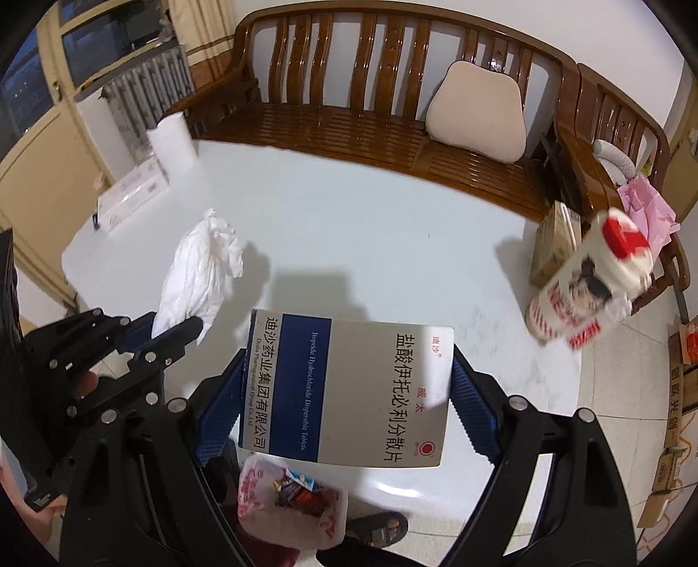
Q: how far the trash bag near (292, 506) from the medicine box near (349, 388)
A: Close to 28.2 inches.
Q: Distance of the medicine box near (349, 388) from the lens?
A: Looks like 3.8 inches.
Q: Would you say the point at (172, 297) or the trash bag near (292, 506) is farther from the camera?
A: I'd go with the trash bag near (292, 506).
